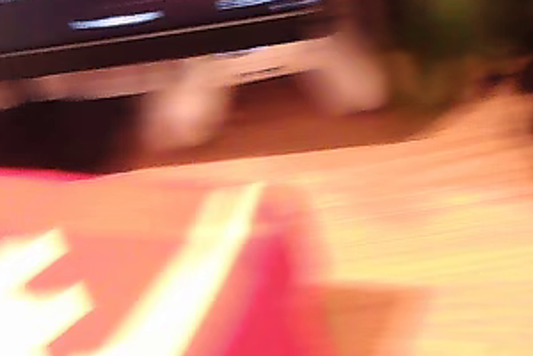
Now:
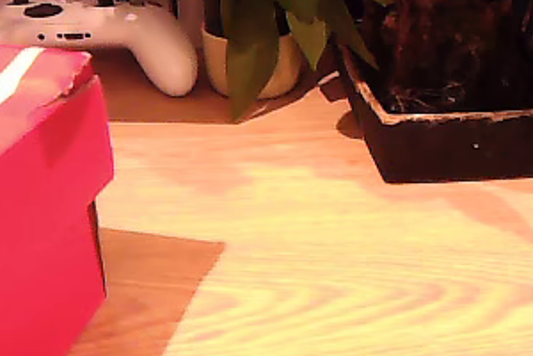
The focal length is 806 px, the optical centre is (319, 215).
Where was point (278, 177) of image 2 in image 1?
[476, 202]
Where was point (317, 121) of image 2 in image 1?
[511, 126]
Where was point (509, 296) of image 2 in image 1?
out of view
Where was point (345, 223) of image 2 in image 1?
out of view
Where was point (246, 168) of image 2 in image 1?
[444, 194]
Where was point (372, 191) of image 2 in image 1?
out of view
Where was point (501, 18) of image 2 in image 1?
out of view
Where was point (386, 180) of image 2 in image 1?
out of view
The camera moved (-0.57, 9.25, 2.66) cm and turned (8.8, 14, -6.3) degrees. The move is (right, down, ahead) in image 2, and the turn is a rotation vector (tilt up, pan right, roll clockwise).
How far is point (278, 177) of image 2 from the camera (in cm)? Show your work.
In image 1: (476, 202)
Lens distortion: small
With the camera's turn undone = (476, 202) rotated by (-8.8, -14, 6.3) degrees = (271, 332)
Disparity in y = 332 − 177 = 155 px
Pixels from centre = 332 − 215 = 117 px
Depth = (focal length × move down − pixels from centre × move ahead) ÷ disparity = (806 × 9.25 − 117 × 2.66) ÷ 155 = (7455.5 − 311.22) ÷ 155 = 7144.28 ÷ 155 = 46.1 cm
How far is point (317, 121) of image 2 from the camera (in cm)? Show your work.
In image 1: (511, 126)
Lens distortion: small
With the camera's turn undone = (511, 126) rotated by (-8.8, -14, 6.3) degrees = (312, 262)
Disparity in y = 262 − 121 = 141 px
Pixels from centre = 262 − 215 = 47 px
Depth = (focal length × move down − pixels from centre × move ahead) ÷ disparity = (806 × 9.25 − 47 × 2.66) ÷ 141 = (7455.5 − 125.02) ÷ 141 = 7330.48 ÷ 141 = 52.0 cm
